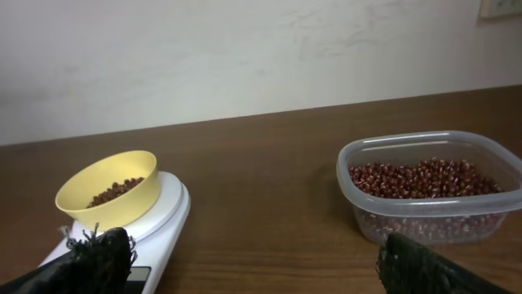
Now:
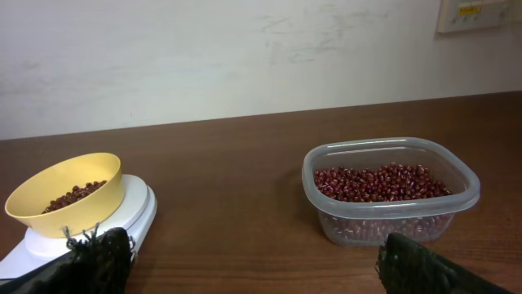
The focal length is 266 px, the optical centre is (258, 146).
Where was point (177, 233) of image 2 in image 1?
[211, 229]
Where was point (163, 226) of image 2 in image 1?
[197, 222]
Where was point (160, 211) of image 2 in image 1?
[194, 207]
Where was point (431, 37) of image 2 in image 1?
[472, 23]
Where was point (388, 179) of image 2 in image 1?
[429, 175]
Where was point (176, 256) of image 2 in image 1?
[211, 251]
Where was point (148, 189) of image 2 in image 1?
[182, 186]
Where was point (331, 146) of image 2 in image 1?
[367, 141]
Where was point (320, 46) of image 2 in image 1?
[350, 38]
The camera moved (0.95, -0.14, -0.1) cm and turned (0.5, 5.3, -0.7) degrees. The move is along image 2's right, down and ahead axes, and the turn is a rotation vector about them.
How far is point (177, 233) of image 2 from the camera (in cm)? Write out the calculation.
Same point in image 1: (211, 229)
Lens distortion: small
Corrected for the turn = (211, 229) rotated by (-0.5, -5.3, 0.7) degrees = (184, 233)
Parallax in x = 184 - 177 = 7 px, too small to triangulate
Depth ≈ 33.2 cm
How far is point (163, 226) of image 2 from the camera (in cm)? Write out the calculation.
Same point in image 1: (197, 222)
Lens distortion: small
Corrected for the turn = (197, 222) rotated by (-0.5, -5.3, 0.7) degrees = (169, 226)
Parallax in x = 169 - 163 = 6 px, too small to triangulate
Depth ≈ 34.6 cm
